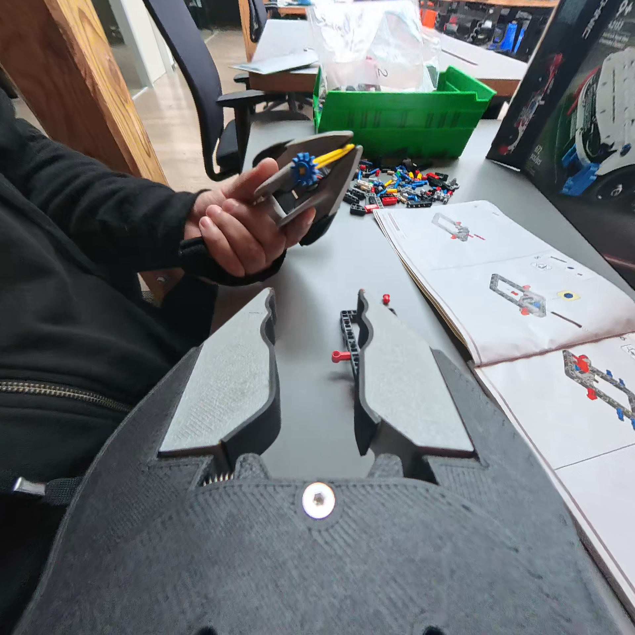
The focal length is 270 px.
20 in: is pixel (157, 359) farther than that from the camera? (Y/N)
N
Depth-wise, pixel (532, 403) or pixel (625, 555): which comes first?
pixel (625, 555)
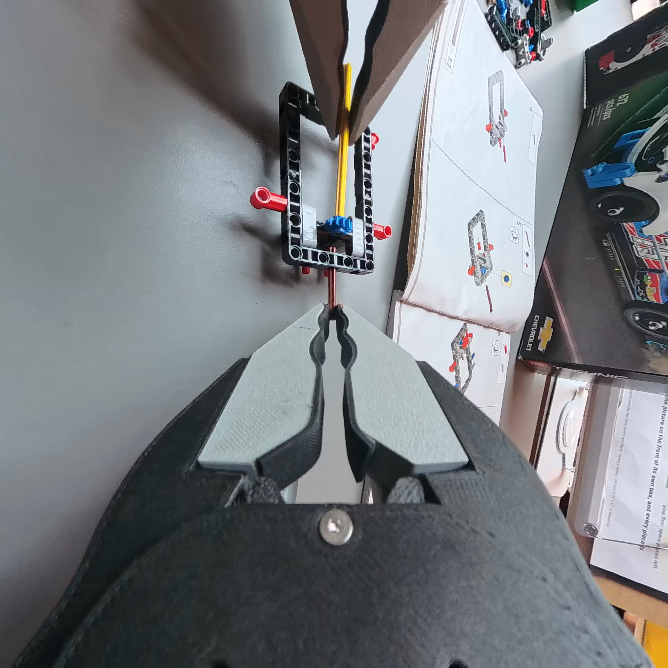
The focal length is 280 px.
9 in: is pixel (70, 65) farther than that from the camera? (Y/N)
N
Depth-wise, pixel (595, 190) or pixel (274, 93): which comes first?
pixel (274, 93)
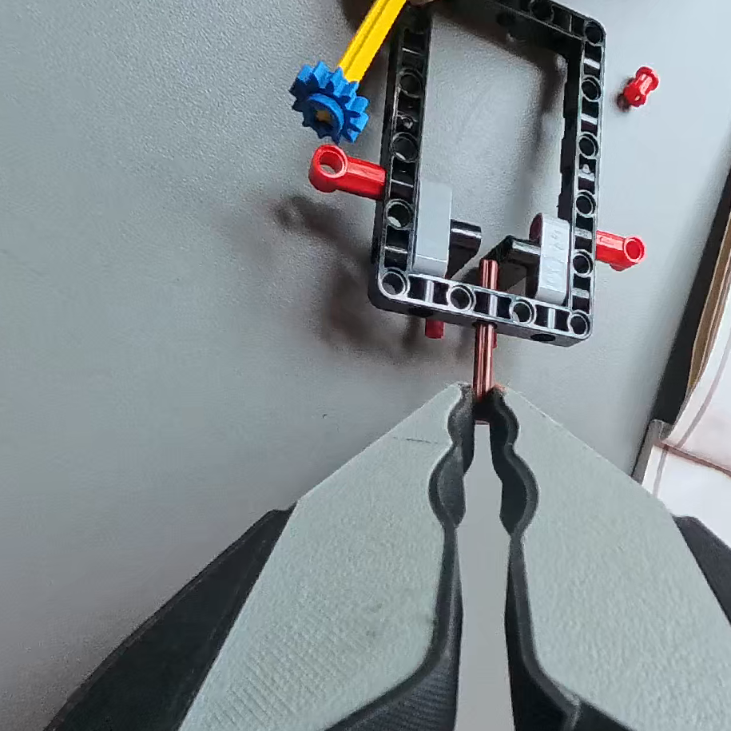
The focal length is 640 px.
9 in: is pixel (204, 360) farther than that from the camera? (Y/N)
N
